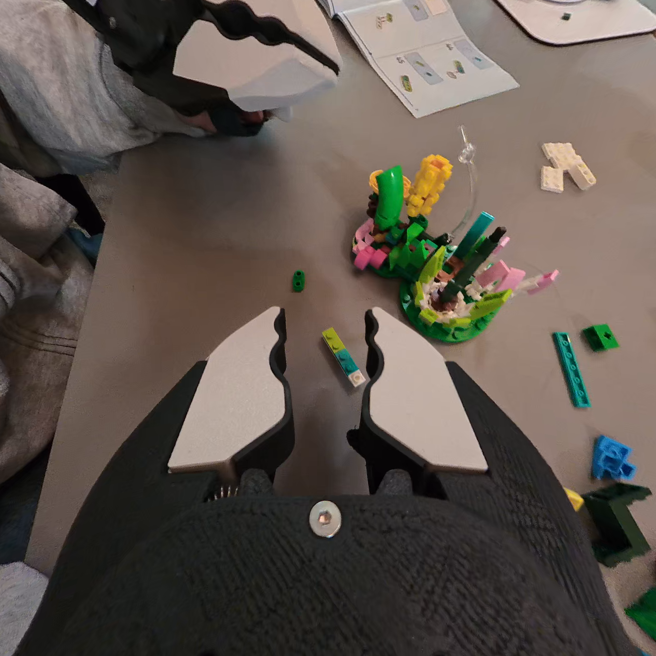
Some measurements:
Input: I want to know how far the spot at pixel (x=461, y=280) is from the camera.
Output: 153 millimeters
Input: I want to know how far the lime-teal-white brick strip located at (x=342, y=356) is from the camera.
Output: 170 millimeters
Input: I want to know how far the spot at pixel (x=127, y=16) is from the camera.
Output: 151 millimeters
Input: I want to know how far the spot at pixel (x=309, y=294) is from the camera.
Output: 195 millimeters
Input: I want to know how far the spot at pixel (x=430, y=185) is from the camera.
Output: 161 millimeters
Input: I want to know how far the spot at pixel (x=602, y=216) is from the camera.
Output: 224 millimeters
